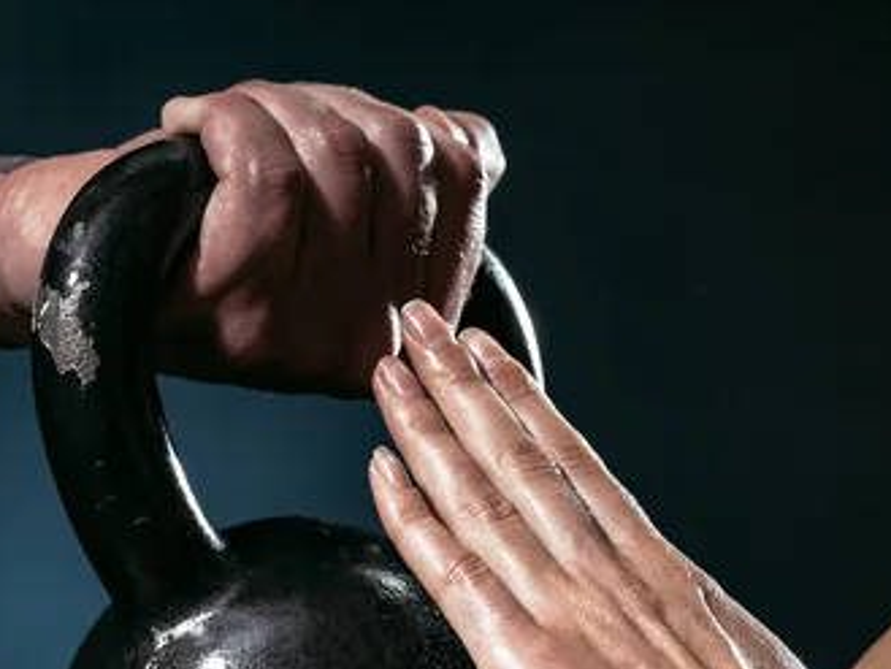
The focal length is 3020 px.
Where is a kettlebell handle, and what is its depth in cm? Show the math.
Pixel: (123, 369)
Opposite edges: (106, 591), (199, 147)
Size in pixels = √((199 − 106)² + (591 − 147)²) = 454 px
Physical size ≈ 12.6 cm
Depth = focal length × physical size / size in pixels = 3020 × 12.6 / 454 = 83.8 cm
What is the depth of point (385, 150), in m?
0.885
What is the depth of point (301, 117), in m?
0.869
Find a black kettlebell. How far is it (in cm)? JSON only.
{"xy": [253, 659], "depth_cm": 82.5}
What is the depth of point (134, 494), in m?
0.841
